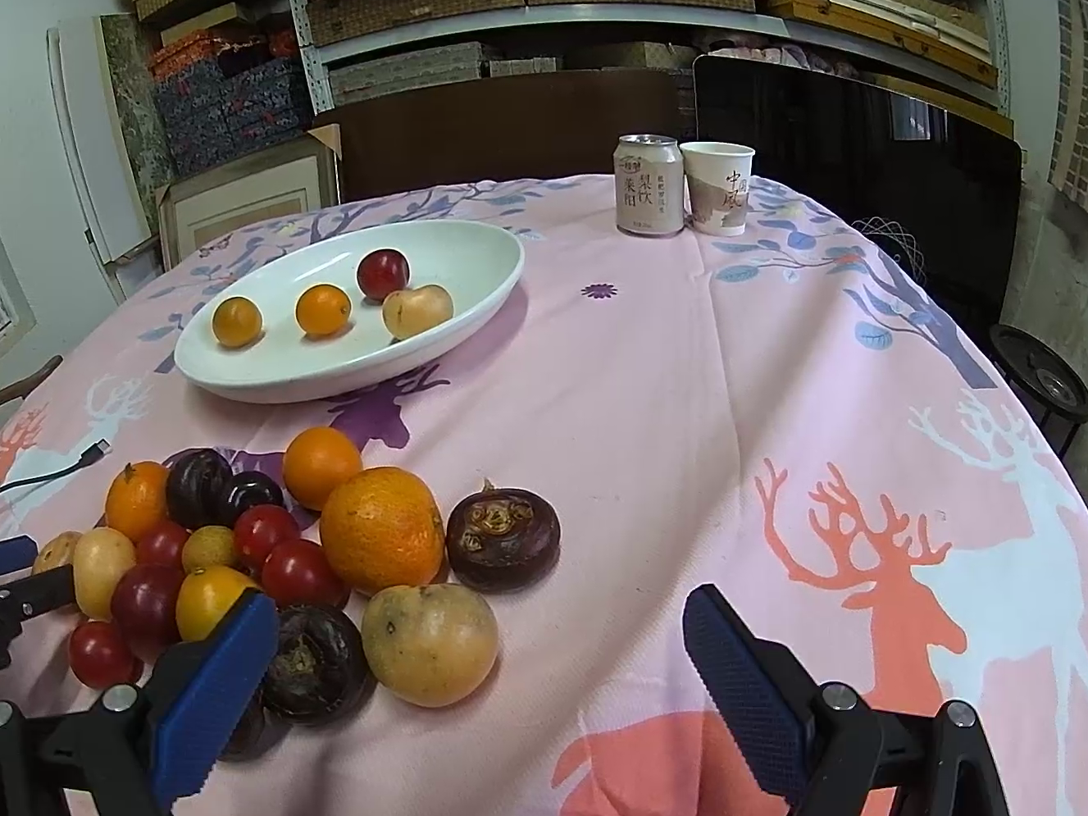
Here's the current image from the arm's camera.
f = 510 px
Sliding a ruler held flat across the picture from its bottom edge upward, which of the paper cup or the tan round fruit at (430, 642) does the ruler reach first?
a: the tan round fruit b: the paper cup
a
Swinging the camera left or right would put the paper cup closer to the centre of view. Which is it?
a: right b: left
a
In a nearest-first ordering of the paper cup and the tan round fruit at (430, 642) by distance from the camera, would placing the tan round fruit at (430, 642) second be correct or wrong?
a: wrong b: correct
a
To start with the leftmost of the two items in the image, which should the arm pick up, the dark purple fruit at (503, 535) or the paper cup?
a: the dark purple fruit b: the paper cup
a
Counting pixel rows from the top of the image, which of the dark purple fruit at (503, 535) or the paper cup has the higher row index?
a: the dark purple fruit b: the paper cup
a
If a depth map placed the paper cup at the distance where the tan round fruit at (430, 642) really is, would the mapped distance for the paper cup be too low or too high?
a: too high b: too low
b
